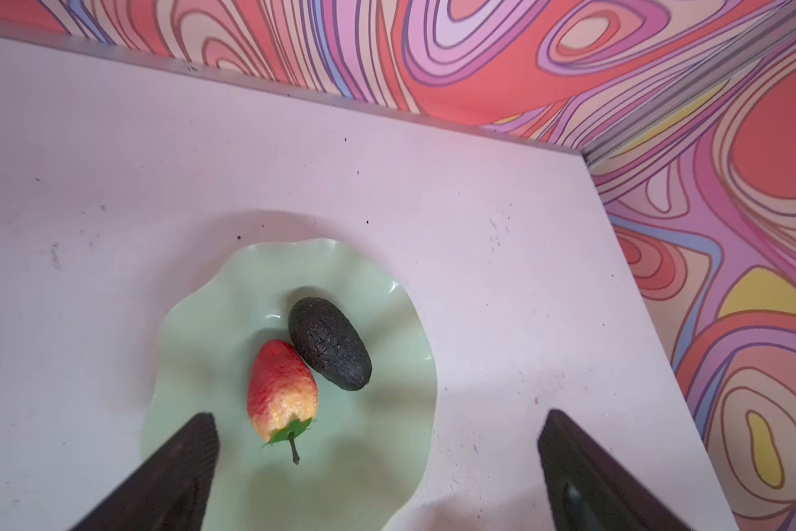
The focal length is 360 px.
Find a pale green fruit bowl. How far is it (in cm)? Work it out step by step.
Location: (314, 508)
Edges: (153, 398), (435, 398)
Size in the image = 435 - 153 = 282 px
True size ~ 21.9 cm
Distance from the camera = focal length * true size / size in the image = 360 * 21.9 / 282 = 28.0 cm
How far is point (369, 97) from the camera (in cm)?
54.4
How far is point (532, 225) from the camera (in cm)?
57.2
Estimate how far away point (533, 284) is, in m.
0.520
